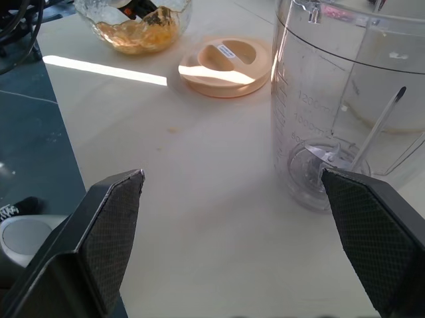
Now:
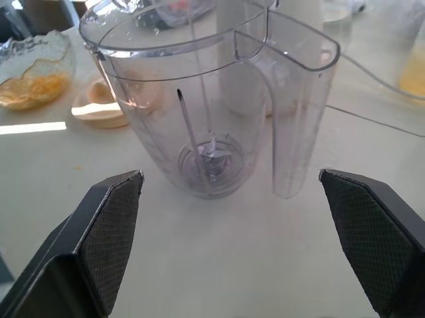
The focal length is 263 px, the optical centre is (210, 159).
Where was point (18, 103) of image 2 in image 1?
[128, 46]
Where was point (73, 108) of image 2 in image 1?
[180, 66]
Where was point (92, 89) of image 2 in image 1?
[203, 50]
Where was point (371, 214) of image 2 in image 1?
on the gripper
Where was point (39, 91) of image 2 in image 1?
[150, 40]
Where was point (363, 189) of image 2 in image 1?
on the gripper
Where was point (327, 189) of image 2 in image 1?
on the gripper
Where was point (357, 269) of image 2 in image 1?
on the gripper
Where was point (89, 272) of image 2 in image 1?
on the gripper
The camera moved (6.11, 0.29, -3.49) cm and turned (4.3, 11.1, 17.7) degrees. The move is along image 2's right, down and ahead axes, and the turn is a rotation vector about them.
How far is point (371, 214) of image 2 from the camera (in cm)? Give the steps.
Same point in image 1: it moves with the camera, so can't triangulate
Estimated depth ≈ 7.0 cm
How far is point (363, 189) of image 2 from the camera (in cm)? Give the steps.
Same point in image 1: it moves with the camera, so can't triangulate
Estimated depth ≈ 7.5 cm
